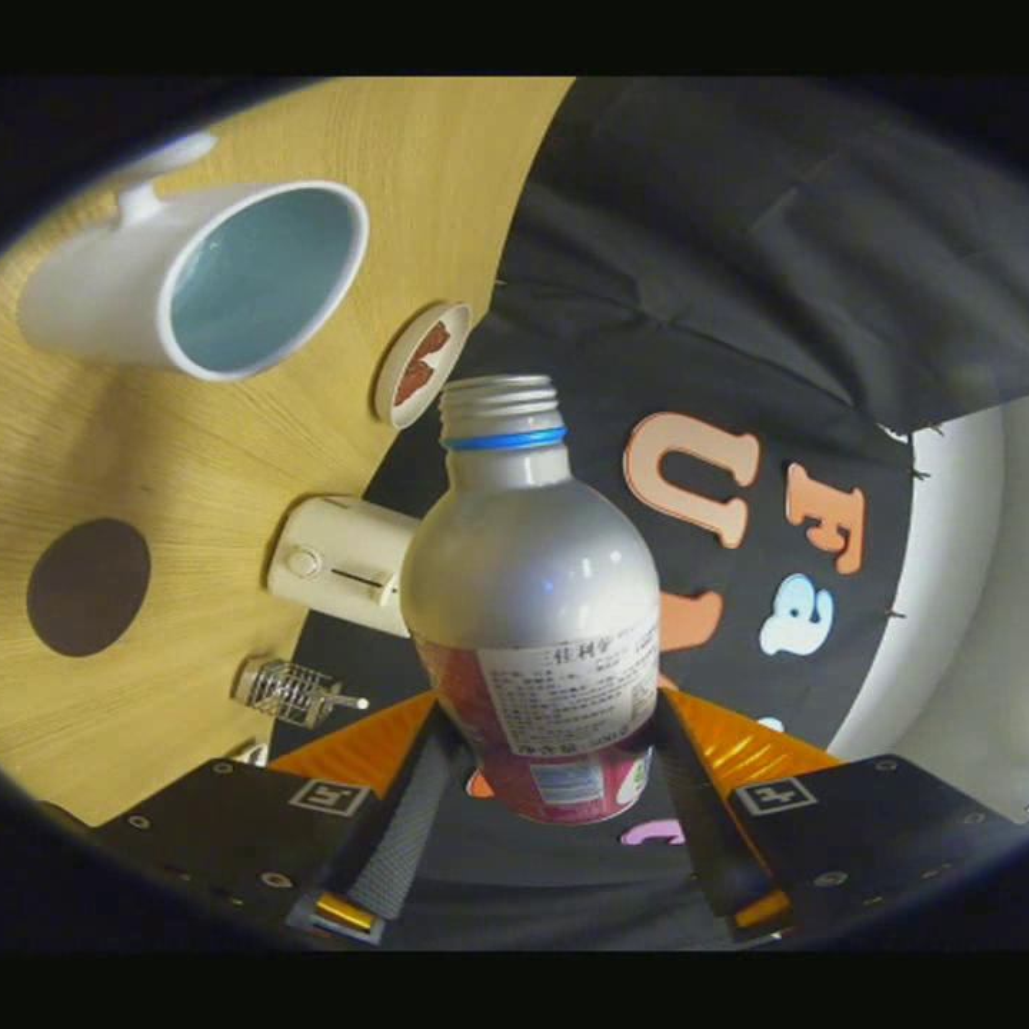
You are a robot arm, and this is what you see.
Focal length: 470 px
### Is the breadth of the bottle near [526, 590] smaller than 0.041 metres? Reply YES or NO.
NO

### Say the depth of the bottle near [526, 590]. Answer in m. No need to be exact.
It's roughly 0.10 metres from the lens.

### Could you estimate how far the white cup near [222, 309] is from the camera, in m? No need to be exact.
Approximately 0.14 metres.

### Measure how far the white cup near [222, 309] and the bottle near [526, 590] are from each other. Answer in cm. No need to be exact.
Around 18 centimetres.

